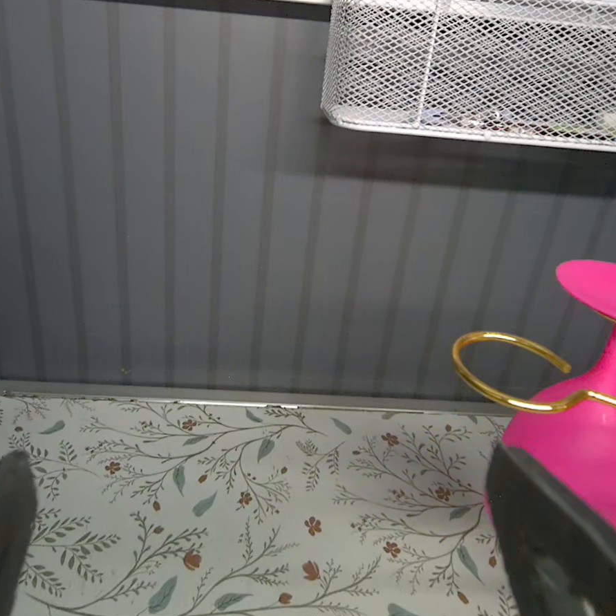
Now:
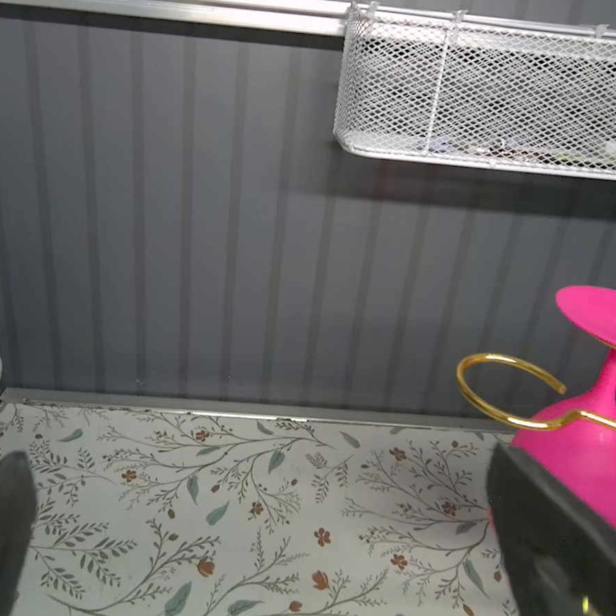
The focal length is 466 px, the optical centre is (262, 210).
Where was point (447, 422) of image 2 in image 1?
[441, 406]
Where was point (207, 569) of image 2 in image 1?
[193, 562]
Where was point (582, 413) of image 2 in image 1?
[589, 394]
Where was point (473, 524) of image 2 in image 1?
[468, 509]
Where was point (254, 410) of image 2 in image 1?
[243, 397]
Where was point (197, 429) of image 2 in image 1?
[184, 418]
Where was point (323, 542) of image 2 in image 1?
[313, 531]
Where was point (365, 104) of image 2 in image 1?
[354, 76]
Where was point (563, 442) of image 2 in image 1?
[563, 424]
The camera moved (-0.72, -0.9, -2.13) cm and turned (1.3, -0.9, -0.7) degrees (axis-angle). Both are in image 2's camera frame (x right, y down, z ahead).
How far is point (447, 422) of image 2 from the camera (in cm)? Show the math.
Same point in image 1: (441, 406)
Lens distortion: small, but non-square pixels can throw off triangulation
Depth ≈ 61.4 cm
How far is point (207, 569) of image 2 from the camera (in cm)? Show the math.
Same point in image 1: (193, 562)
Lens distortion: small, but non-square pixels can throw off triangulation
Depth ≈ 42.9 cm
